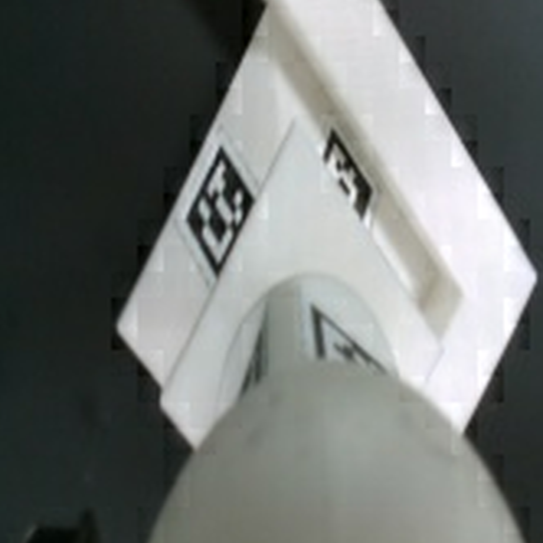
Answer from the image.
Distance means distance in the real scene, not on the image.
The vector from point (171, 538) to point (70, 201) has a length of 5.4 inches.
The image puts point (286, 394) at a depth of 2.7 inches.
The vector from point (230, 21) to point (89, 246) has a length of 2.7 inches.
Point (508, 325) lies at roughly 7.1 inches from the camera.
